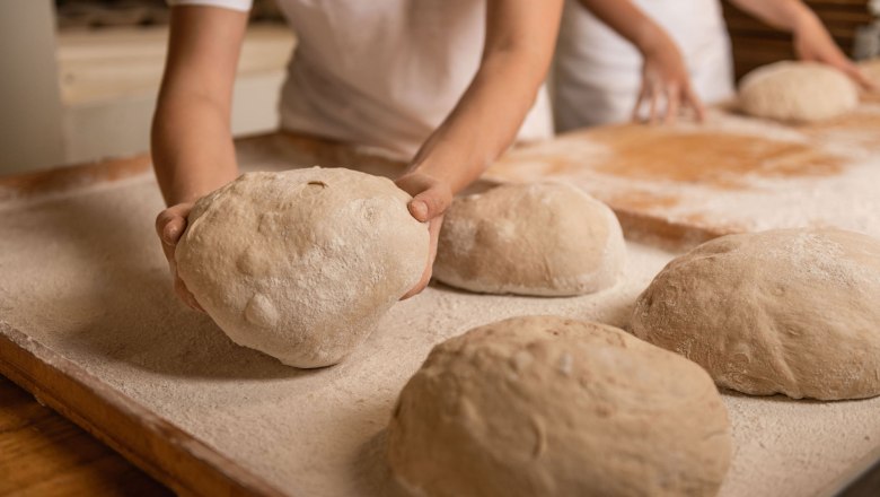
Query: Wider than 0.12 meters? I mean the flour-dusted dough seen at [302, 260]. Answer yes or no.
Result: Yes.
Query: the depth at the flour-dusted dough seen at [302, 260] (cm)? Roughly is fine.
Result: Around 114 centimeters.
